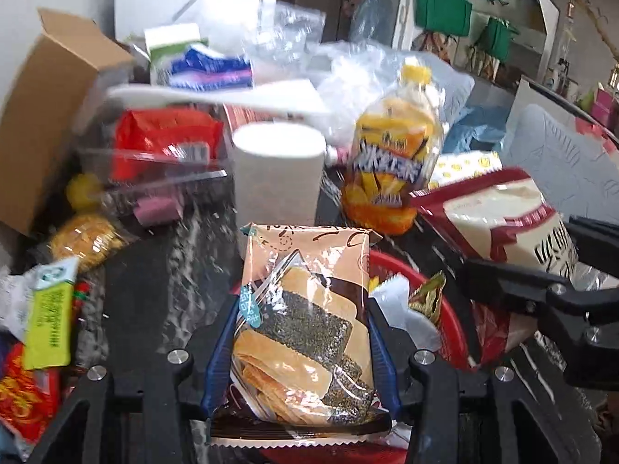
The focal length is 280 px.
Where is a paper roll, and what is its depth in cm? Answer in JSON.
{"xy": [277, 158], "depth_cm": 20.0}
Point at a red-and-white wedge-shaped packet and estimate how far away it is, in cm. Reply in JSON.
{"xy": [495, 216], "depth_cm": 9.6}
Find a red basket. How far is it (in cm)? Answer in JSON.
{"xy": [359, 460], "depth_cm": 12.0}
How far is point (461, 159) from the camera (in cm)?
41.0
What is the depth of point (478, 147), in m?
1.420
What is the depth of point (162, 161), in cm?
29.8
